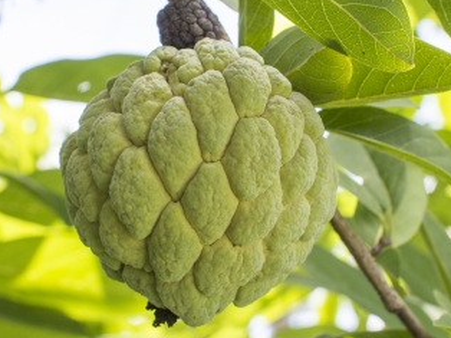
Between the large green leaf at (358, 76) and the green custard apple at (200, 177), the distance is 7.4 cm.
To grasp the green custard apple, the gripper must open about 8.1 cm.
